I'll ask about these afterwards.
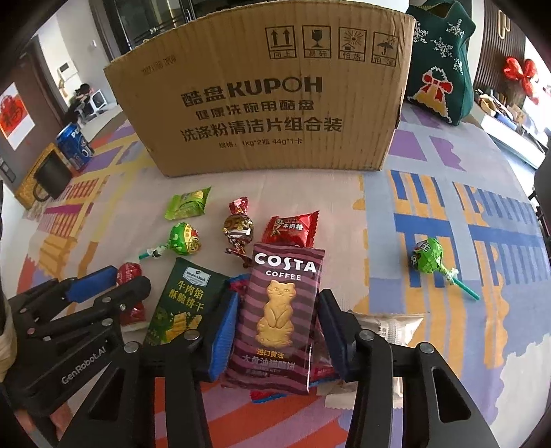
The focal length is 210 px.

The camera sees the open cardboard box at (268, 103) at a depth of 12.9 centimeters.
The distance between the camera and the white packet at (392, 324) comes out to 9.4 centimeters.
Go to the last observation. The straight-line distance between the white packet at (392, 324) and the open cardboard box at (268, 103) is 16.0 centimeters.
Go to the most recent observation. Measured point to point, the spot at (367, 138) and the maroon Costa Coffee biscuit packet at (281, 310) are 14.2 centimeters apart.
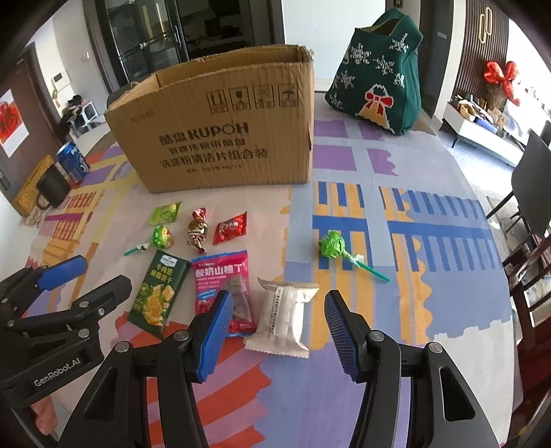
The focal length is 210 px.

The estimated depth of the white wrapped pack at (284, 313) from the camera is 15.0 centimeters.
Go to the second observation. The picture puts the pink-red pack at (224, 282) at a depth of 18.0 centimeters.
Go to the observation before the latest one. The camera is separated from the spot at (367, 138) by 14.6 centimeters.
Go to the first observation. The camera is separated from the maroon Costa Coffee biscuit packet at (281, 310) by 10.6 centimeters.
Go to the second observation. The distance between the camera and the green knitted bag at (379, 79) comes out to 24.2 centimeters.
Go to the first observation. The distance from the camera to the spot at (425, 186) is 16.8 centimeters.
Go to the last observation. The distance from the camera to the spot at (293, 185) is 25.5 centimeters.
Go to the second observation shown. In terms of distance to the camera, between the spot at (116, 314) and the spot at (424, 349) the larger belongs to the spot at (116, 314).
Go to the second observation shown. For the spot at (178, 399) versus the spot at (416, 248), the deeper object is the spot at (416, 248).
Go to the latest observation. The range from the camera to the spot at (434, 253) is 19.1 centimeters.
